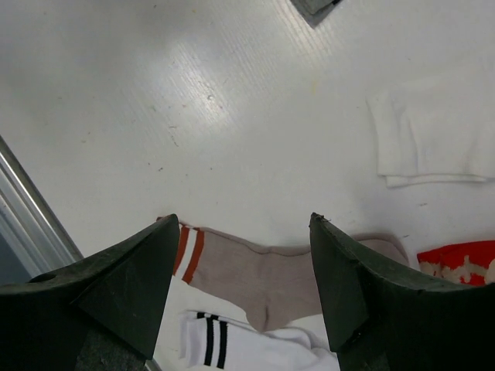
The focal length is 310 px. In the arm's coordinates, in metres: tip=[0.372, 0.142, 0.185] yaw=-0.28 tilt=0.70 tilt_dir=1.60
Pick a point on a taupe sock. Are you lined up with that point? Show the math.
Taupe sock: pixel (268, 281)
Spot straight below the gripper: (292, 166)
Offset right in the image ~ -0.022 m
Offset up in the image ~ -0.130 m
Image right, in the arm's axes = (cos(yaw), sin(yaw)) = (cos(-0.28), sin(-0.28)) = (0.961, -0.276)
Image up, in the arm's axes = (-sin(yaw), cos(yaw)) = (0.276, 0.961)
Move = offset right * image right + offset up * image up = -0.022 * (0.961, -0.276) + (-0.130) * (0.276, 0.961) = (-0.057, -0.119) m
Target = tip + move = (0.372, 0.142) + (-0.057, -0.119) = (0.315, 0.023) m
Length of the move = sqrt((-0.057)**2 + (-0.119)**2) = 0.132 m
Lined up (within 0.02 m)? 0.132 >= 0.02, so no
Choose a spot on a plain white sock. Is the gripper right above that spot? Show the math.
Plain white sock: pixel (434, 120)
Spot straight below the gripper: (292, 166)
Offset right in the image ~ 0.125 m
Offset up in the image ~ 0.046 m
Image right, in the arm's axes = (cos(yaw), sin(yaw)) = (cos(-0.28), sin(-0.28)) = (0.961, -0.276)
Image up, in the arm's axes = (-sin(yaw), cos(yaw)) = (0.276, 0.961)
Move = offset right * image right + offset up * image up = 0.125 * (0.961, -0.276) + 0.046 * (0.276, 0.961) = (0.133, 0.010) m
Target = tip + move = (0.372, 0.142) + (0.133, 0.010) = (0.505, 0.152) m
Length of the move = sqrt(0.133**2 + 0.010**2) = 0.133 m
Lined up (within 0.02 m)? 0.133 >= 0.02, so no
